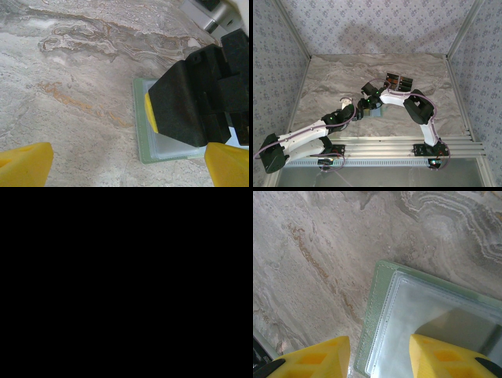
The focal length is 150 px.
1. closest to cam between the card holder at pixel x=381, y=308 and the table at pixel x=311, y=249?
card holder
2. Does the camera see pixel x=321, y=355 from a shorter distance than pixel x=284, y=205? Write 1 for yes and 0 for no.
1
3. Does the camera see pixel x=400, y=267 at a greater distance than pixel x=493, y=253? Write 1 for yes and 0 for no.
1
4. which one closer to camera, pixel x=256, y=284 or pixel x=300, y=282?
pixel x=300, y=282
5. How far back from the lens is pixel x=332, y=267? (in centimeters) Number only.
13.2
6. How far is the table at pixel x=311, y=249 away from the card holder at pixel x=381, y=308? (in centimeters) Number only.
8.9
